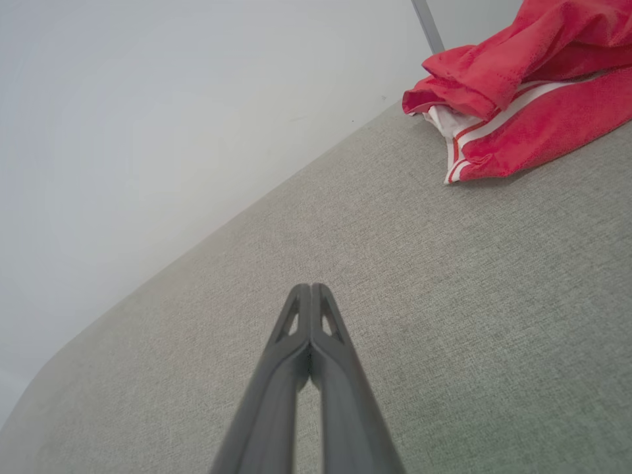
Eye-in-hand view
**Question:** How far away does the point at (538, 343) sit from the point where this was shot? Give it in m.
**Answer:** I'd say 0.143 m.

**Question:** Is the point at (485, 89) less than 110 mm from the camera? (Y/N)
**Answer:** N

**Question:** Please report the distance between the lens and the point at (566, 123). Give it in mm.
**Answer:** The point at (566, 123) sits about 189 mm away.

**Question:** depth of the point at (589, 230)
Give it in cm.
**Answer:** Its depth is about 15.9 cm.

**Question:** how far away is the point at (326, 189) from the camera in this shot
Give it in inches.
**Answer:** It's roughly 12.7 in from the lens.

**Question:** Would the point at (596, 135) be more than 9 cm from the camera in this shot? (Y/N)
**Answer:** Y

